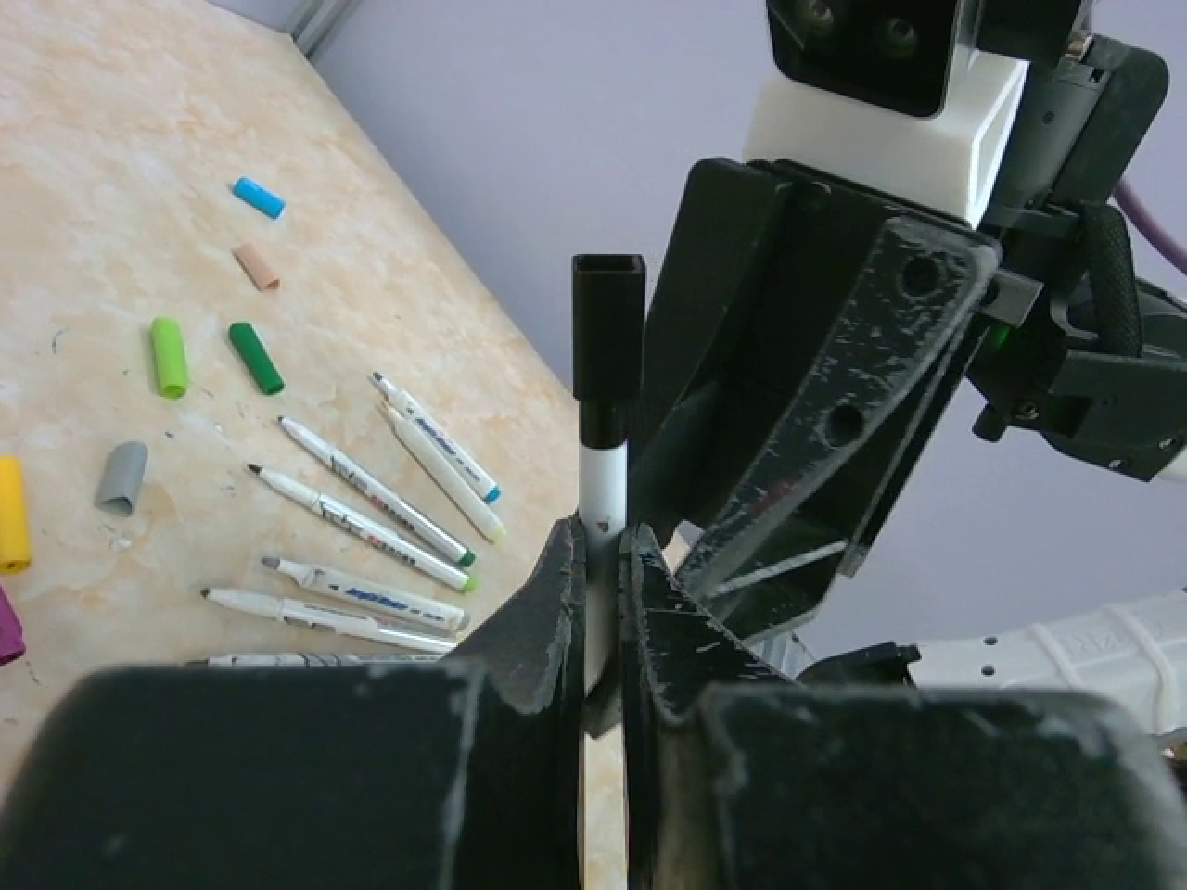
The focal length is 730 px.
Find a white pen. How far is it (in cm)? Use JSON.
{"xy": [381, 495], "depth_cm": 39.1}
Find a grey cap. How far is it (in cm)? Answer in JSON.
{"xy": [121, 481], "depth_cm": 27.9}
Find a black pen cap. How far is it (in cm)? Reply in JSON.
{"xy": [607, 279], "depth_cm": 11.7}
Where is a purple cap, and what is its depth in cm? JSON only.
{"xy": [10, 625], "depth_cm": 22.2}
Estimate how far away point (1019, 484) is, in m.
0.63
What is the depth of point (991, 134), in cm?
15.0
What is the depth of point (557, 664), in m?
0.08
